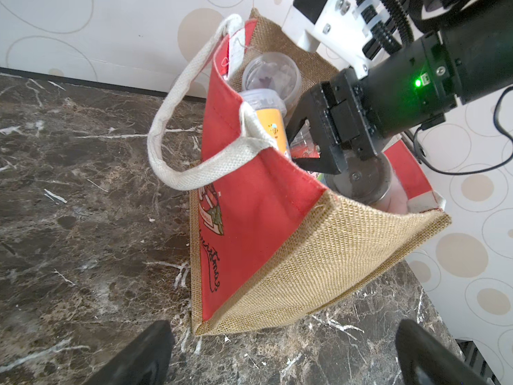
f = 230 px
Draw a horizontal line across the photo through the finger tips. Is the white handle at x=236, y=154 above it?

yes

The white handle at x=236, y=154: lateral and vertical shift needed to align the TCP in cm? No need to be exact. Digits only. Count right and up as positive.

-3, 4

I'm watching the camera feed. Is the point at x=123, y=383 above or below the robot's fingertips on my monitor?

below

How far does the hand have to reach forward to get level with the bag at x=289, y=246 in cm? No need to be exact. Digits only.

7

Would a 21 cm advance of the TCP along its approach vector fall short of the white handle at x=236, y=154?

no

